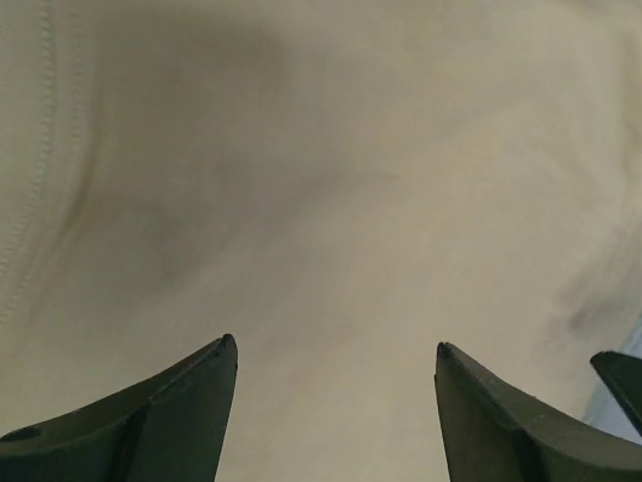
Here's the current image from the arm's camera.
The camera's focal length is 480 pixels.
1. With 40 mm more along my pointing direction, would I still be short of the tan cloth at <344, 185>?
yep
